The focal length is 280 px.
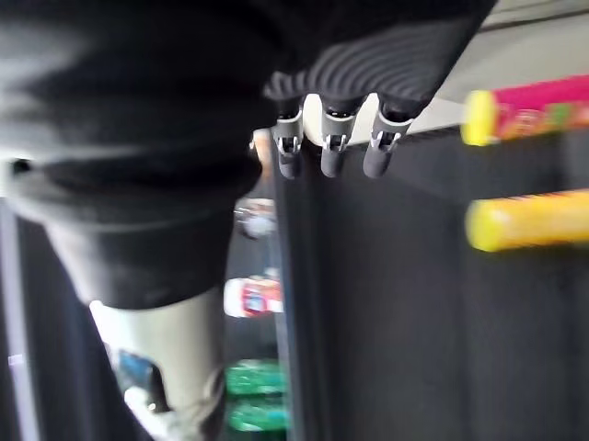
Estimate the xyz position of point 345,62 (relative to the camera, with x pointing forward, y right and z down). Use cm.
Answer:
(6.9, 1.5, -4.2)

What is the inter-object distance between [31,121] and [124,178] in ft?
0.049

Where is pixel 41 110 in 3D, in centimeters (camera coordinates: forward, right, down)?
(4.2, -3.8, -1.9)

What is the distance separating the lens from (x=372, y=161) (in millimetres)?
170

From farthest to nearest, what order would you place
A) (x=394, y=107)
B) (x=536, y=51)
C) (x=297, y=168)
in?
(x=536, y=51) > (x=297, y=168) > (x=394, y=107)

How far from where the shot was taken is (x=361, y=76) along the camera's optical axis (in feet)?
0.242

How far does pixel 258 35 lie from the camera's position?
4.9 centimetres

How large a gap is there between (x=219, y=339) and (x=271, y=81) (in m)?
0.074

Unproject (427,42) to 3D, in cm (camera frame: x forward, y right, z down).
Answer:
(6.4, 3.3, -4.4)

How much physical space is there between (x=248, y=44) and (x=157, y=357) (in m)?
0.075

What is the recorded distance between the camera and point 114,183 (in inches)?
1.98

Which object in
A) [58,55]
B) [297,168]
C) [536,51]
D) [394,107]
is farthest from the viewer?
[536,51]

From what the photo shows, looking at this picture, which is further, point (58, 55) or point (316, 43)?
point (316, 43)

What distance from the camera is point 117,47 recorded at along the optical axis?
0.038 meters

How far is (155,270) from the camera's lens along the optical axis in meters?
0.062

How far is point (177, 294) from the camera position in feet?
0.223

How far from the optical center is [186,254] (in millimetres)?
63

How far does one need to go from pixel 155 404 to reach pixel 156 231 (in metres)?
0.052

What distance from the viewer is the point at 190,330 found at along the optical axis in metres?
0.073

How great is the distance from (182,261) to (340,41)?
0.061m

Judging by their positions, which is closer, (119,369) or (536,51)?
(119,369)

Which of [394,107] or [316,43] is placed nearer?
[316,43]

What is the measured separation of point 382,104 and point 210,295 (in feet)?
0.315
